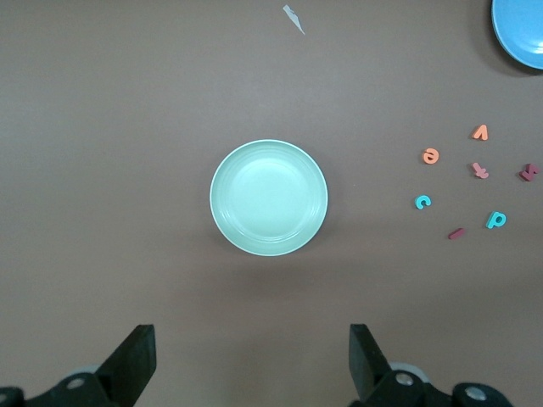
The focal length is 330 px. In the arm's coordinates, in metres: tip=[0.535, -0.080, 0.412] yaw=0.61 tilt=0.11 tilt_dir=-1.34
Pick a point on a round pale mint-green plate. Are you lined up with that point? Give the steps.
Round pale mint-green plate: pixel (268, 194)
Where the gripper would land: (278, 197)
Error right in the image ≈ -0.016 m
Error up in the image ≈ 0.006 m
Image right, in the arm's axes = (cos(yaw), sin(yaw)) = (cos(0.61), sin(0.61)) = (0.820, 0.573)
Image up, in the arm's axes = (-sin(yaw), cos(yaw)) = (-0.573, 0.820)
Move = error right × image right + error up × image up = -0.016 × (0.820, 0.573) + 0.006 × (-0.573, 0.820) = (-0.017, -0.004) m
Target = tip + move = (0.535, -0.080) + (-0.017, -0.004) = (0.518, -0.084) m
Length of the move = √((-0.017)² + (-0.004)²) = 0.017 m
Lined up (within 0.02 m)? 0.017 < 0.02, so yes
